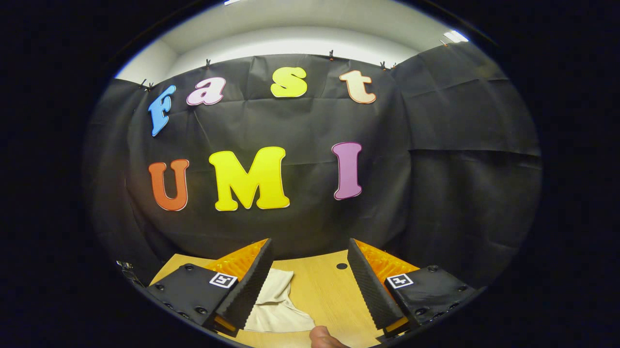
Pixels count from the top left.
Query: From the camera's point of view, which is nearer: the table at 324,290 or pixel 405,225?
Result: The table at 324,290.
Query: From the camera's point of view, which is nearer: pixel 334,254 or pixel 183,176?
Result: Pixel 183,176.
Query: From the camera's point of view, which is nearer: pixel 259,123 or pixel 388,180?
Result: Pixel 259,123.
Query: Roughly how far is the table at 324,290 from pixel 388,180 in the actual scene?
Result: Around 71.7 cm.
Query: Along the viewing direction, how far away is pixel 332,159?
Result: Around 71.6 cm.
